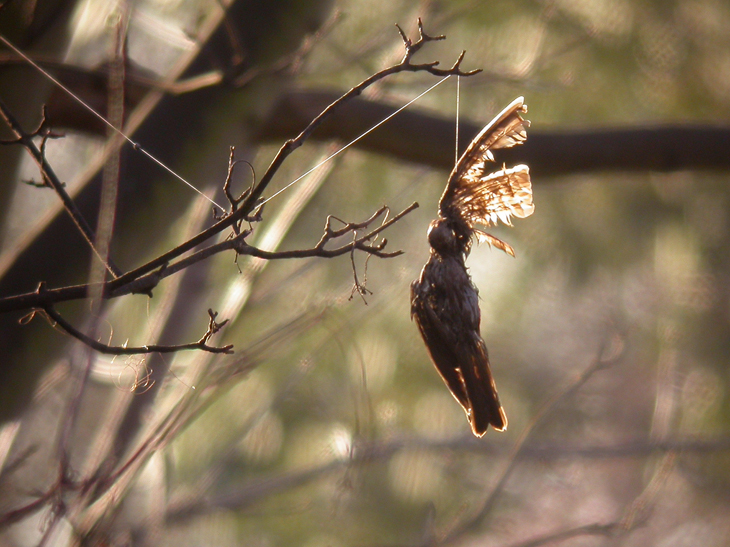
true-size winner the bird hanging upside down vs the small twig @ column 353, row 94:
The bird hanging upside down.
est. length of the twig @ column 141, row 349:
86 millimeters.
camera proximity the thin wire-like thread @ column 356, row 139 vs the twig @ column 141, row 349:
The twig.
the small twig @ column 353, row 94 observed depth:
436 millimeters.
